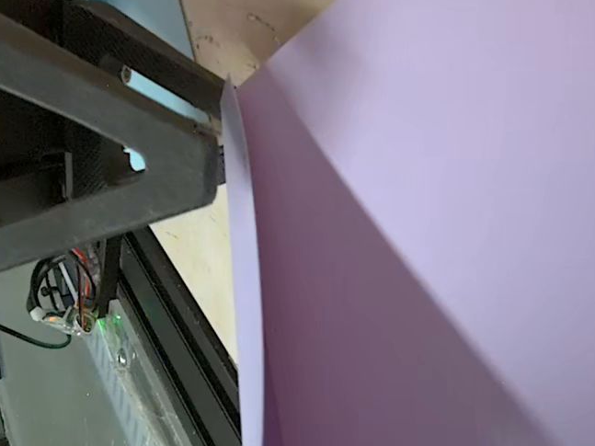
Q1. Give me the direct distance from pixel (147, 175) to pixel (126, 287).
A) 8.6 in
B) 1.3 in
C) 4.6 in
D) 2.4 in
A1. A

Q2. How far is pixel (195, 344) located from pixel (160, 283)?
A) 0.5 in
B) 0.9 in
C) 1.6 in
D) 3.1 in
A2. C

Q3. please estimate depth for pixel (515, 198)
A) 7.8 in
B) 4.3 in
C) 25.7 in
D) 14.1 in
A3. B

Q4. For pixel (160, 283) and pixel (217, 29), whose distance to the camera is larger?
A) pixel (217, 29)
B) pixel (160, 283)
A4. B

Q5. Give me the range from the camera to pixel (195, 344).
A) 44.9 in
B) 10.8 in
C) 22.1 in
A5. B

